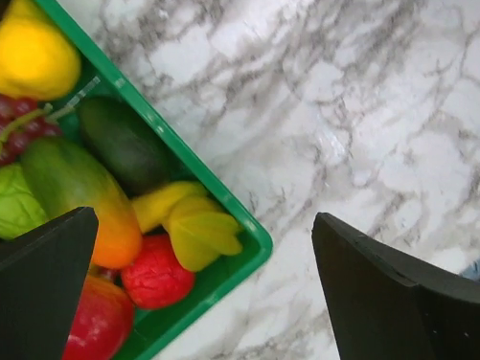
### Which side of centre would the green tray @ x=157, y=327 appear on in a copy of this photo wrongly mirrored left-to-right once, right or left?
Right.

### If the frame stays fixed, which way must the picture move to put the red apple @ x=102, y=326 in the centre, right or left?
Right.

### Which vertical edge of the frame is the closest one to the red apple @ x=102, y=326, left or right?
Left.

